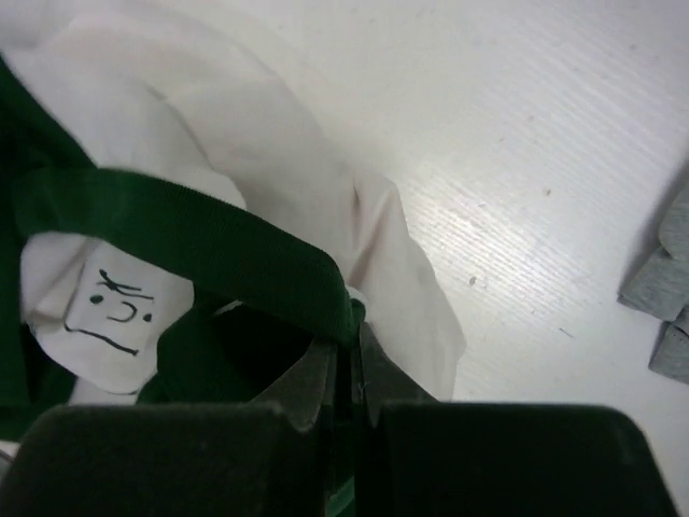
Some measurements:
Query: Which has the lower depth value, the spot at (25, 326) or the spot at (525, 501)?
Result: the spot at (525, 501)
Query: At what distance from the camera does the spot at (431, 33) appear?
Result: about 0.226 m
Query: If I'm looking through this camera, how far away is the spot at (166, 213)?
Result: about 0.130 m
Query: Seen from the camera, which is farther off, the spot at (176, 340) or the spot at (672, 81)?
Result: the spot at (672, 81)
Query: What's the distance to the spot at (573, 182) from the camera position?
Result: about 0.232 m
Query: The spot at (176, 340) to the spot at (166, 213), how far?
Result: about 0.051 m
Query: Judging from the image, how far is the spot at (25, 326) from the spot at (573, 182)?
Result: about 0.294 m
